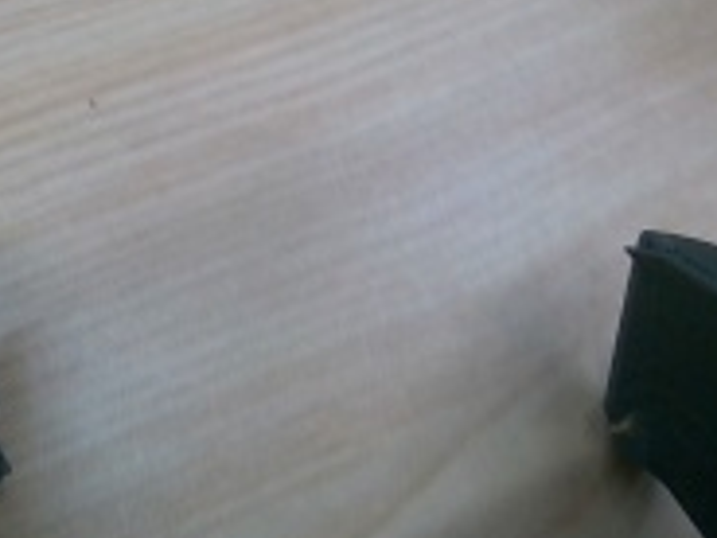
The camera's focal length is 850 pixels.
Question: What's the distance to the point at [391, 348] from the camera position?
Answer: Looks like 4.2 inches.

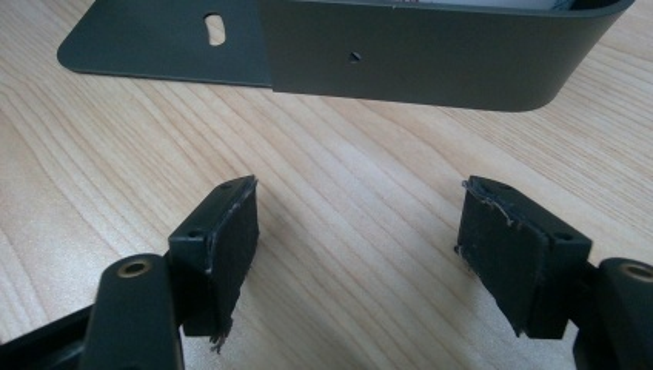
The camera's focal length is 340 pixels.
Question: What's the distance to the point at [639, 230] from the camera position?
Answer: Looks like 4.2 inches.

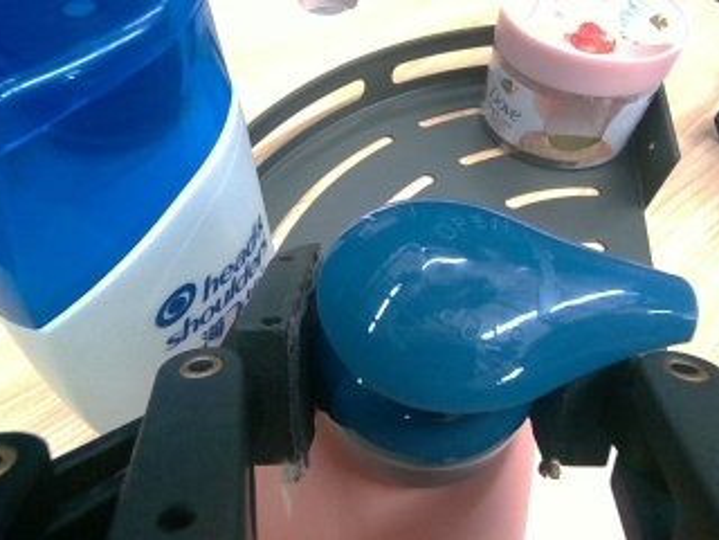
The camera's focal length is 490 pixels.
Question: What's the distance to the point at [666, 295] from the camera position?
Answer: Looks like 2.9 inches.

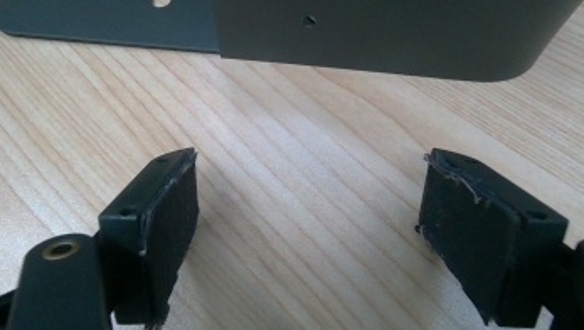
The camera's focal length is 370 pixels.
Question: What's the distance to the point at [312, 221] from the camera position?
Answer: Looks like 4.2 inches.

